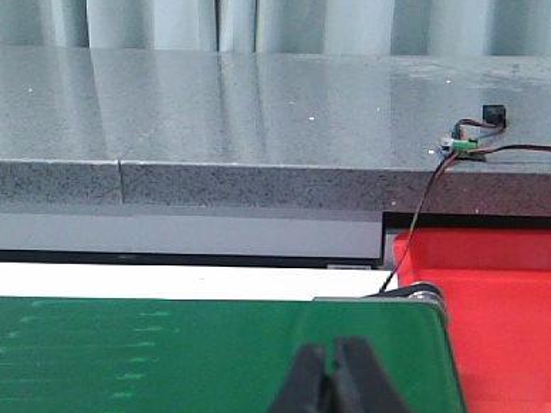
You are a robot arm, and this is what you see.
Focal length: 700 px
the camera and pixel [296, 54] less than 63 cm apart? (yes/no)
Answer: No
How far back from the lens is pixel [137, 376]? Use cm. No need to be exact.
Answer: 35 cm
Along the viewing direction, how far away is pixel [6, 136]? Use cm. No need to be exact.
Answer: 67 cm
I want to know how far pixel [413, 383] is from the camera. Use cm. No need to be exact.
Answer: 33 cm
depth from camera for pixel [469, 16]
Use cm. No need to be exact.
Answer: 111 cm
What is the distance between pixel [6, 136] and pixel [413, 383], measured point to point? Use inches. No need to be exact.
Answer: 19 in
